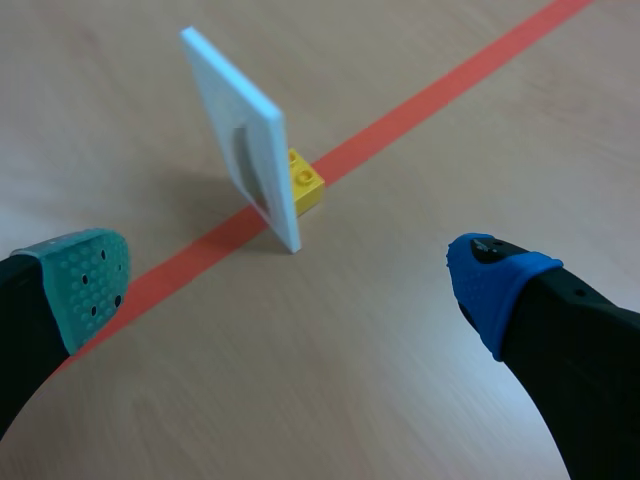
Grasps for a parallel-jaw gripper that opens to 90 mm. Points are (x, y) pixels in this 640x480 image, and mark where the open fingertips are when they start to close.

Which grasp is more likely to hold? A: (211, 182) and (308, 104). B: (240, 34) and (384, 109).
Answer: A

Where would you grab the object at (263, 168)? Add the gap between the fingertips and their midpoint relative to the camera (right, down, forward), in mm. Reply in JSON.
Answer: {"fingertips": [[191, 75], [298, 186]], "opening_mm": 82, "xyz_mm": [-38, -49, 171]}

